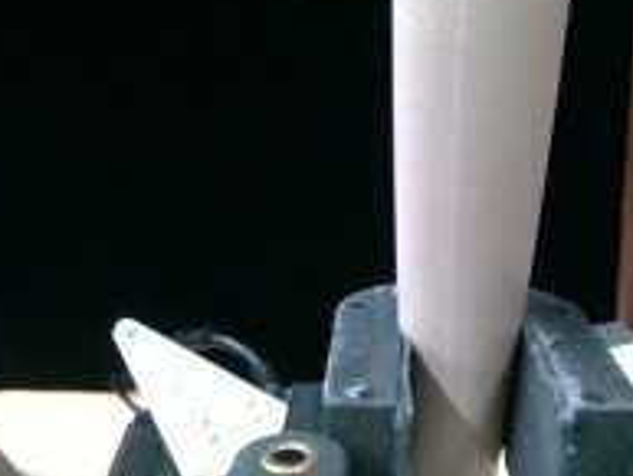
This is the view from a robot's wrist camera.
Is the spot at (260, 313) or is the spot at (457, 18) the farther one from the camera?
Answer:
the spot at (260, 313)
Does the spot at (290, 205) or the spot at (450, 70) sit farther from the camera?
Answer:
the spot at (290, 205)
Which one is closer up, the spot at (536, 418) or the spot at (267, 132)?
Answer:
the spot at (536, 418)
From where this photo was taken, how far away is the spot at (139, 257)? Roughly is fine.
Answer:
approximately 48 inches
